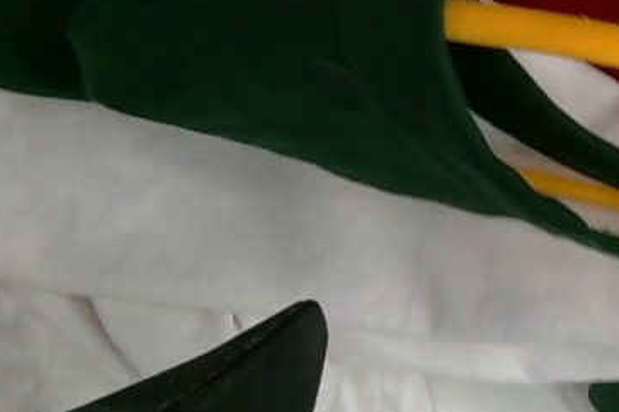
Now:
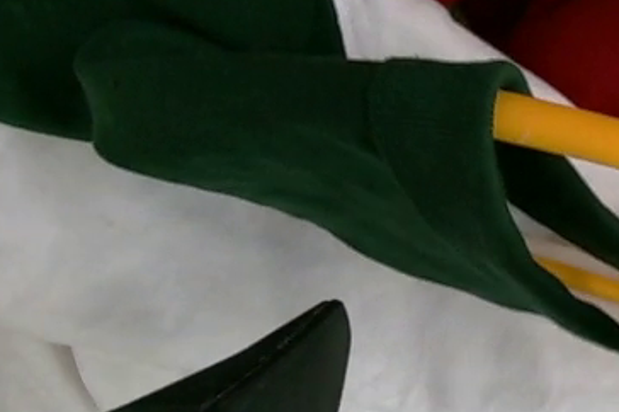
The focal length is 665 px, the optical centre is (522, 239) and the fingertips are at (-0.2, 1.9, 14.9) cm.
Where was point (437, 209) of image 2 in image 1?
[409, 118]
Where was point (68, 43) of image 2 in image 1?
[59, 8]
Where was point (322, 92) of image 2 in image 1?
[294, 15]
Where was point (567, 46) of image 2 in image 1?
out of view
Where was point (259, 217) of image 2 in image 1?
[251, 163]
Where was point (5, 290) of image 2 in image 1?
[26, 249]
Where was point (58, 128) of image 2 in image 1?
[57, 90]
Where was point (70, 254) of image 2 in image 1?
[83, 210]
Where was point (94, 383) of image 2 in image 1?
[116, 331]
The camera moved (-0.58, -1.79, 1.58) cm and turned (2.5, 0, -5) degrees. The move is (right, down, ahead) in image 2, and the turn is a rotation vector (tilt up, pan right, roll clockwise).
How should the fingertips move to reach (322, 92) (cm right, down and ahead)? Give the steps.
In image 1: (294, 15)
Lens distortion: small
With the camera's turn undone = (294, 15) rotated by (-2.5, 0, 5) degrees = (316, 28)
Parallax in y = 28 - 92 = -64 px
Pixels from centre = 28 - 239 = -211 px
Depth = (focal length · move down - pixels from centre · move ahead) / parallax = (665 · (-1.79) - (-211) · 1.58) / (-64) = (-1190.35 - (-333.38)) / (-64) = -856.97 / (-64) = 13.4 cm
Right of the camera = (x - centre x) · depth / focal length = (322 - 522) · 13.4 / 665 = -4.0 cm
Down from the camera = (y - centre y) · depth / focal length = (92 - 239) · 13.4 / 665 = -3.0 cm
From the fingertips = (right, down, depth) - fingertips = (-4.0, -3.0, 13.4) - (-0.2, 1.9, 14.9) = (-3.8, -4.9, -1.5) cm
Between the fingers? no
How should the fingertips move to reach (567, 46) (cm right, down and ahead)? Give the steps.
In image 1: out of view, so can't triangulate
Depth by eye ≈ 18.6 cm
Right of the camera = (x - centre x) · depth / focal length = (567 - 522) · 18.6 / 665 = 1.3 cm
Down from the camera = (y - centre y) · depth / focal length = (46 - 239) · 18.6 / 665 = -5.4 cm
From the fingertips = (right, down, depth) - fingertips = (1.3, -5.4, 18.6) - (-0.2, 1.9, 14.9) = (1.5, -7.3, 3.7) cm
Between the fingers? no
